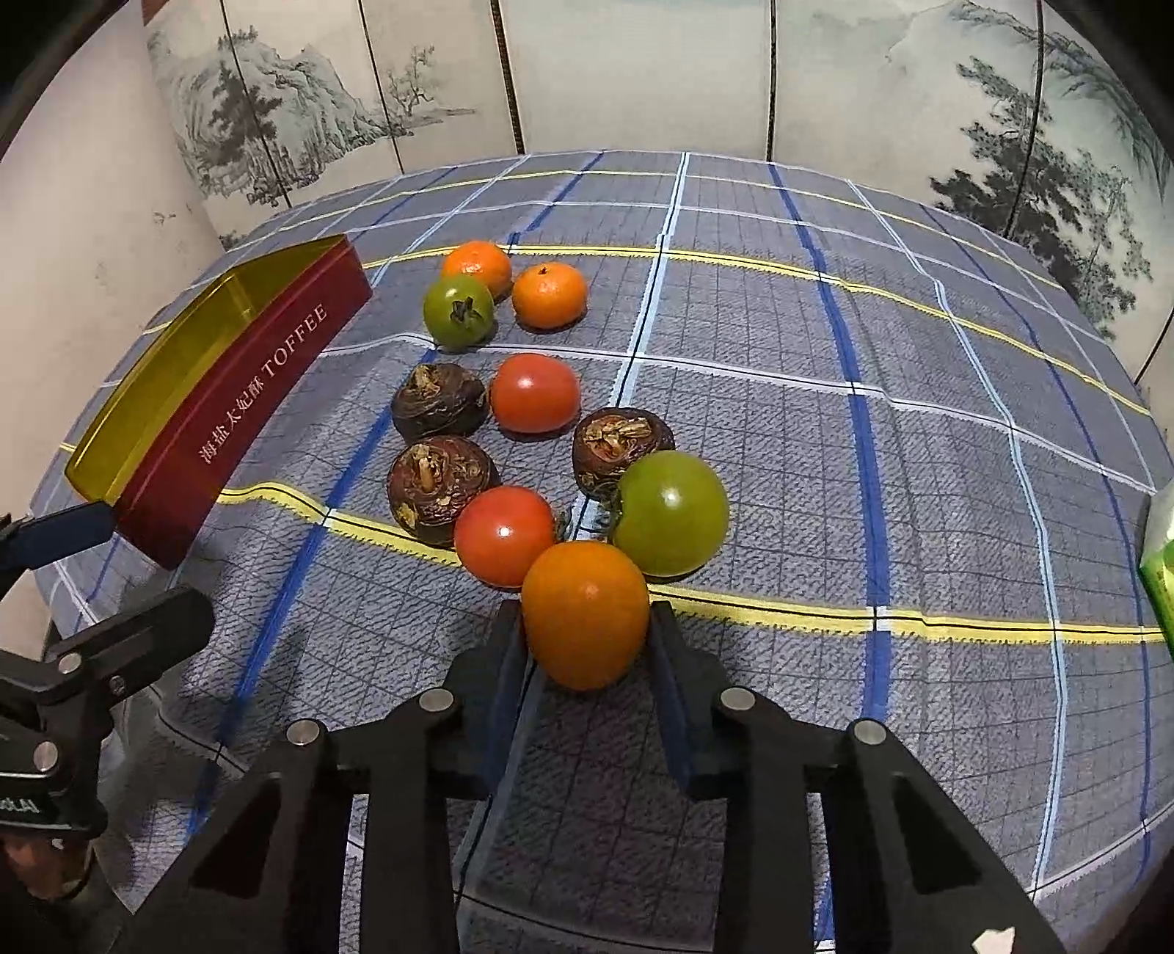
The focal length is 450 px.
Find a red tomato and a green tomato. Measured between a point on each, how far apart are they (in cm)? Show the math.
Red tomato: pixel (505, 536), depth ~ 12.6 cm
Green tomato: pixel (672, 514), depth ~ 11.8 cm
Difference in the image plane ~ 4.6 cm
Depth difference = 12.6 - 11.8 = 0.8 cm
Straight-line distance = sqrt(difference in the image plane**2 + depth difference**2) = sqrt(4.6**2 + 0.8**2) = 4.7 cm
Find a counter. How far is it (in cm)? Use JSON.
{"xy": [918, 456], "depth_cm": 15.4}
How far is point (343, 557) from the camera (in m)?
0.155
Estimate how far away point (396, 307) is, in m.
0.255
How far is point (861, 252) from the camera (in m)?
0.259
